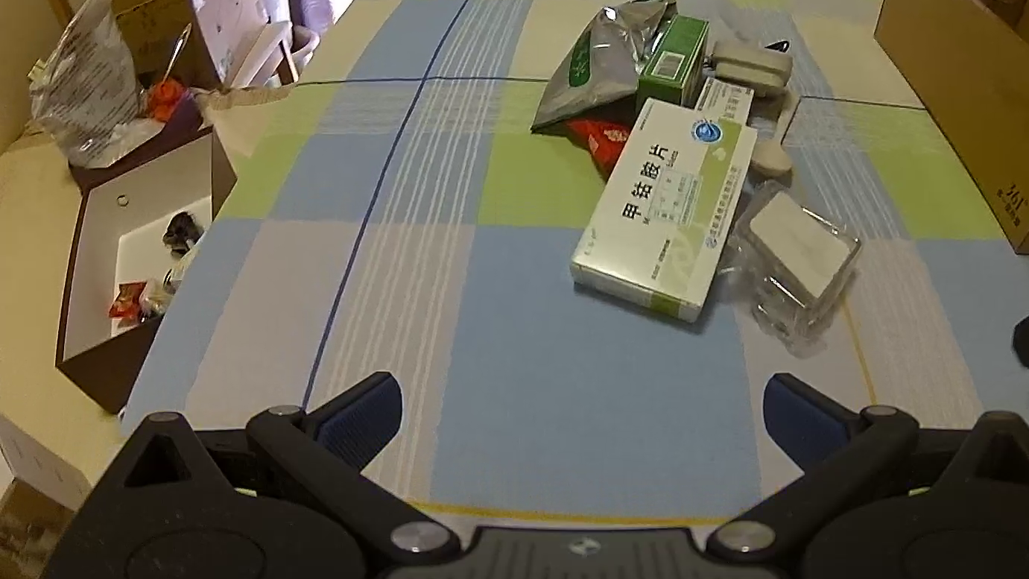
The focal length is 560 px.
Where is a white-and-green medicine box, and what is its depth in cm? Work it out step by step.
Pixel: (667, 207)
Opposite edges: (607, 184), (730, 227)
Apparent span = √((730 - 607)² + (227 - 184)²) = 130 px
Real span ≈ 7.1 cm
Depth = focal length · real span / apparent span = 560 · 7.1 / 130 = 30.6 cm
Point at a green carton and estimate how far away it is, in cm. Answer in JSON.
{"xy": [671, 62], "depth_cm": 37.0}
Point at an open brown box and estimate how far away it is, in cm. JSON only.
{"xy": [142, 259], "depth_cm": 62.3}
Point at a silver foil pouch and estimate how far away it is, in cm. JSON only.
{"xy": [604, 62], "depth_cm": 39.4}
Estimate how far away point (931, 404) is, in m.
0.25
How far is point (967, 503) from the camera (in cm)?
5.6
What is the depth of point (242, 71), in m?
1.07
